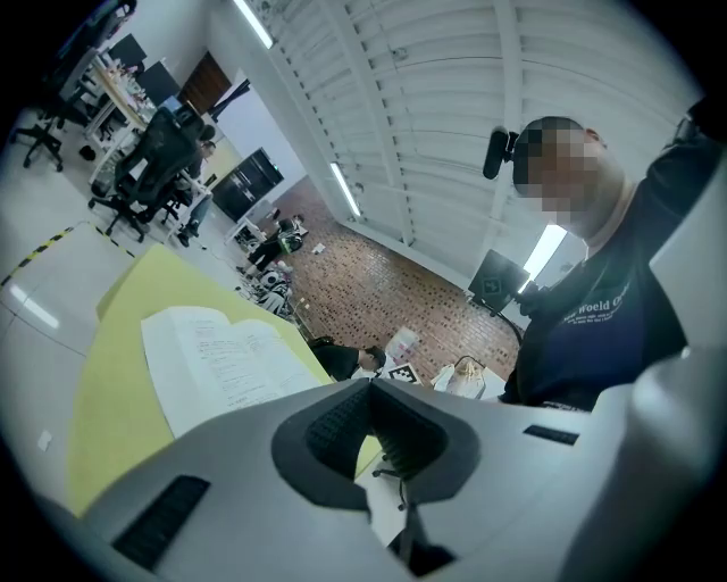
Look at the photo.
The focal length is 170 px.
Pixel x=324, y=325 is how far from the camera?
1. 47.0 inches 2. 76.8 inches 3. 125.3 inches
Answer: 3.
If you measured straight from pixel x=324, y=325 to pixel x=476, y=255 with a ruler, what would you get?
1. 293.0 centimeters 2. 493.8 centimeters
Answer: 1.
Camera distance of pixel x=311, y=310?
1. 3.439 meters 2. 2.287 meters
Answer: 1.
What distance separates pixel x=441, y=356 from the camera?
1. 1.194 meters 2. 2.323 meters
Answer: 2.
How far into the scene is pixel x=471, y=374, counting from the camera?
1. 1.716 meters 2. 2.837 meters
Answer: 1.
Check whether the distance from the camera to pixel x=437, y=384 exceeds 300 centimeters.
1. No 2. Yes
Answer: 1.
